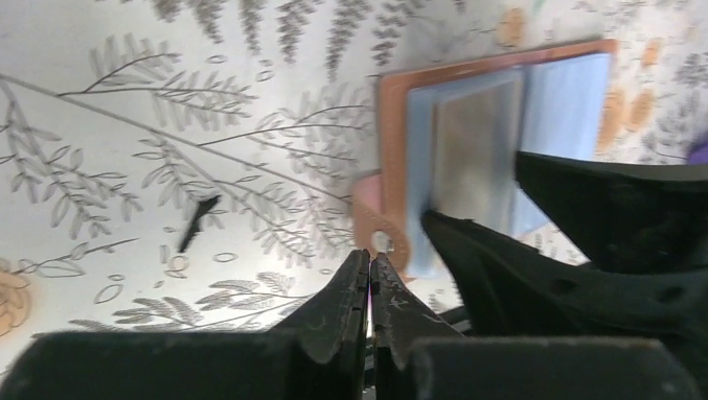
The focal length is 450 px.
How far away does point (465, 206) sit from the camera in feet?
0.718

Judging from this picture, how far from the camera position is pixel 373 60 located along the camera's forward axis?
0.570ft

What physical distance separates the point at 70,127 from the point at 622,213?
0.205 m

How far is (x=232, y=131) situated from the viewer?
15.5 cm

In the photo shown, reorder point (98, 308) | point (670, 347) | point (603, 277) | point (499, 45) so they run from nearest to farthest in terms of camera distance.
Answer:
1. point (670, 347)
2. point (603, 277)
3. point (98, 308)
4. point (499, 45)

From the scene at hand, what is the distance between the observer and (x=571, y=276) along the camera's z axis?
0.139 meters

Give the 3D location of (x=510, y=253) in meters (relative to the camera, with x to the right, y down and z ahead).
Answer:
(0.057, 0.019, 0.161)

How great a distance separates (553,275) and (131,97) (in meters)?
0.142

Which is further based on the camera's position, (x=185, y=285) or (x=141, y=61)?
(x=185, y=285)

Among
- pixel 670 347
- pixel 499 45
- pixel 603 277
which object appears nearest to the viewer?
pixel 670 347

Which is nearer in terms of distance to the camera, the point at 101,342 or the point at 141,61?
the point at 101,342

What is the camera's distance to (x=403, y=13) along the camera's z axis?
0.568ft

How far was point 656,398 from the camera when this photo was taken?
3.0cm

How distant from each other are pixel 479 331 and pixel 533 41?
0.142m

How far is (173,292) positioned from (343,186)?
76 mm

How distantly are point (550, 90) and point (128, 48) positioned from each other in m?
0.195

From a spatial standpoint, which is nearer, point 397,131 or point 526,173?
point 397,131

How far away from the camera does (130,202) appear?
0.479ft

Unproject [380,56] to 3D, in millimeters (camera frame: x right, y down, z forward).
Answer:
(10, -56, 175)

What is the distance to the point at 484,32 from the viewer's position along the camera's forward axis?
198 millimetres

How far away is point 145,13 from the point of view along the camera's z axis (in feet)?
0.425

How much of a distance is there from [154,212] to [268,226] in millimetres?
41

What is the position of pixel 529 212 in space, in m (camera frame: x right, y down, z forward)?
(0.101, 0.007, 0.252)
